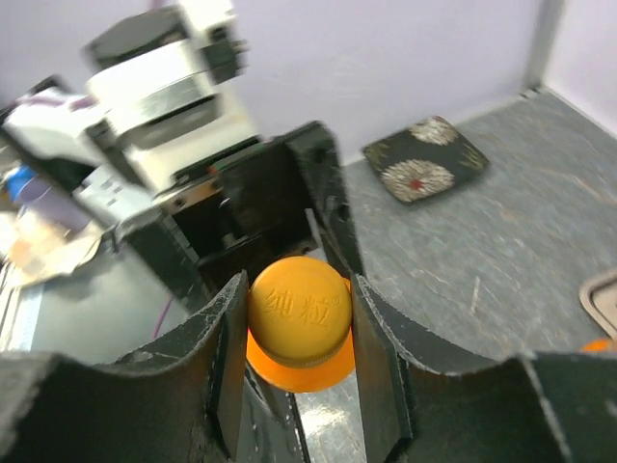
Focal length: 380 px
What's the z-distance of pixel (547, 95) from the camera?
about 806 mm

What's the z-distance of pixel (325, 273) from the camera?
about 140 mm

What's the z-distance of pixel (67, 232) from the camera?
about 842 mm

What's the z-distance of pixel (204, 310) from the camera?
about 107 mm

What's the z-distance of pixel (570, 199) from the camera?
about 641 mm

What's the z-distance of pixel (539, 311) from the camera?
about 543 mm

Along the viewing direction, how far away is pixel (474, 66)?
about 806 mm

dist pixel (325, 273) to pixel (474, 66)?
about 842 mm

